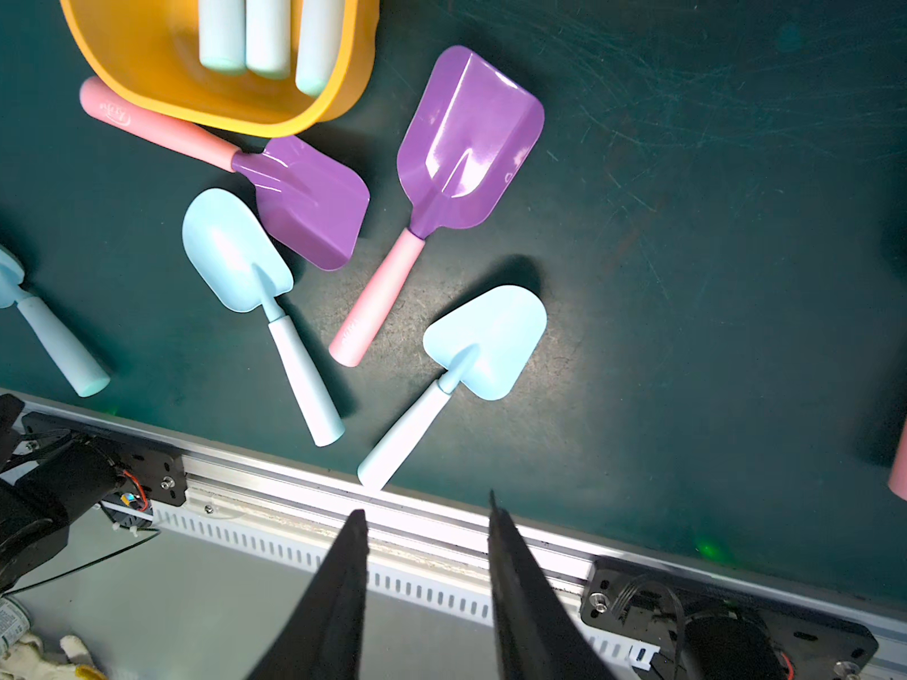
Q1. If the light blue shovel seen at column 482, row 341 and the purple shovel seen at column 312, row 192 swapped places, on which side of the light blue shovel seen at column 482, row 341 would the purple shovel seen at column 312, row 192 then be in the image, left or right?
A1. Right

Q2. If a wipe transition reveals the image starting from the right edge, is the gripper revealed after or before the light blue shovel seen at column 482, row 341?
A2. After

